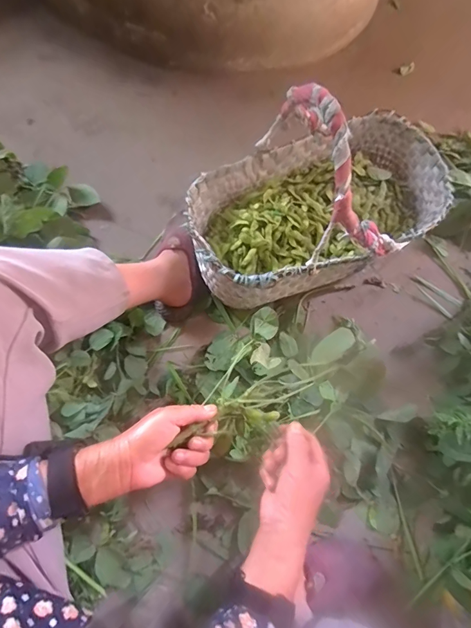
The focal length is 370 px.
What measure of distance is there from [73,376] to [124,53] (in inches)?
39.26

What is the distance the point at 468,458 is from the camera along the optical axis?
62.9cm

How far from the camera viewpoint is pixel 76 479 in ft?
1.163

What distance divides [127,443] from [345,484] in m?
0.419

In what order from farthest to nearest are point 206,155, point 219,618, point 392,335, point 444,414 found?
point 206,155 → point 392,335 → point 444,414 → point 219,618

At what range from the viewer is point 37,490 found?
1.104 feet

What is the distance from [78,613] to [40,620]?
3.3 centimetres

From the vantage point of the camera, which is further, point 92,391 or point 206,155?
point 206,155

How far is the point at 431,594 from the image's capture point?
0.586 m

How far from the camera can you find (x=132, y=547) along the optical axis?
61.6 cm

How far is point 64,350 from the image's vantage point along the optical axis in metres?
0.649

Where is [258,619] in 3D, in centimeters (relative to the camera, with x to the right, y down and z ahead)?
(2.0, 26.7, 32.0)

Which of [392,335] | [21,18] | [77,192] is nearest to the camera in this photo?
[392,335]

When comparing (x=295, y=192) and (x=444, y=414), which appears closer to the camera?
(x=444, y=414)

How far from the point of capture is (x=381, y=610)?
589 millimetres

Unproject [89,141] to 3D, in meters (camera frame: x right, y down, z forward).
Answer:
(-0.381, -0.447, 0.953)

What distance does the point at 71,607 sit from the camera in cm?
32.9

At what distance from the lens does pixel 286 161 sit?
745mm

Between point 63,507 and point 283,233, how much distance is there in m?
0.553

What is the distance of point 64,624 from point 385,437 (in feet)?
1.732

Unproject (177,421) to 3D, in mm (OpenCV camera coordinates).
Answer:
(-63, 117, 399)

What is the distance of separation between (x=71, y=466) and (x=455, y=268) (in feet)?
2.764

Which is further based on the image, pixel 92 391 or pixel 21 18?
pixel 21 18
